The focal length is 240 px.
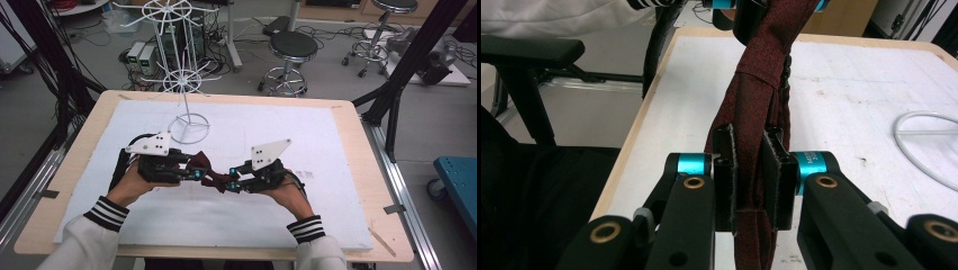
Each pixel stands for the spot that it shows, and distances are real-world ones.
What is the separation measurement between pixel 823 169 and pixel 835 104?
0.980 ft

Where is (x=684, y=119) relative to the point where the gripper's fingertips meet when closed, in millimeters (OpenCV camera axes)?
(-53, -29, 197)

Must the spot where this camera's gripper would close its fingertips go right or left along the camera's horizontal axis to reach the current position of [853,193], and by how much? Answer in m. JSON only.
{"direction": "right", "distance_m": 0.028}

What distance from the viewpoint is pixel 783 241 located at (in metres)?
0.202

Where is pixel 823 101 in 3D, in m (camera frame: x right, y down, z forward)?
(0.149, -0.048, 0.347)

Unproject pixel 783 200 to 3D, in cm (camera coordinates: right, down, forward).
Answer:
(2.1, 2.1, 8.0)

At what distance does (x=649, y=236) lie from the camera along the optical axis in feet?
0.210

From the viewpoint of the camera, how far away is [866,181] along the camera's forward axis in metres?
0.249

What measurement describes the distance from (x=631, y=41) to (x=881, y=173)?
216.7 cm

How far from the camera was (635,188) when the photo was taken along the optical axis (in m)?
0.234

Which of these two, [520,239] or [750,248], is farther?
[520,239]

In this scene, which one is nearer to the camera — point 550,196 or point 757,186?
point 757,186

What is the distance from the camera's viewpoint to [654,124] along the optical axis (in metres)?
0.300

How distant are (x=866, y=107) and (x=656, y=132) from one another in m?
0.288

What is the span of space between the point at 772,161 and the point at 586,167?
40.7 cm

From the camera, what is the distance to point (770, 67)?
0.096 metres

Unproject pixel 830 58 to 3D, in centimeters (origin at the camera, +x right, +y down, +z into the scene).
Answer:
(20.5, -14.3, 44.7)

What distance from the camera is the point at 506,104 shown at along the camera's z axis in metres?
1.415

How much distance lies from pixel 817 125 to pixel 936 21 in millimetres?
1357

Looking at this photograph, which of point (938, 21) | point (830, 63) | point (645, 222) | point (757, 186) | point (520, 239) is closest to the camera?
point (645, 222)

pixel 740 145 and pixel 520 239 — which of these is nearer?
pixel 740 145

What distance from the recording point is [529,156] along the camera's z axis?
0.397 m

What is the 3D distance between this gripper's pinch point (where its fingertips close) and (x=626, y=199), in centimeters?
15.5

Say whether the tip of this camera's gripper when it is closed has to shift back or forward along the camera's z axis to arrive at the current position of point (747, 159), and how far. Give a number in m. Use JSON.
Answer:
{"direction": "back", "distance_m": 0.019}

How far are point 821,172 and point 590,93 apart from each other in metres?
1.664

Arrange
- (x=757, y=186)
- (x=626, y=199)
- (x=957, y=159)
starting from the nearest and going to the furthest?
1. (x=757, y=186)
2. (x=626, y=199)
3. (x=957, y=159)

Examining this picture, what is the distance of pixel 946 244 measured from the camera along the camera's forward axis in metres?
0.050
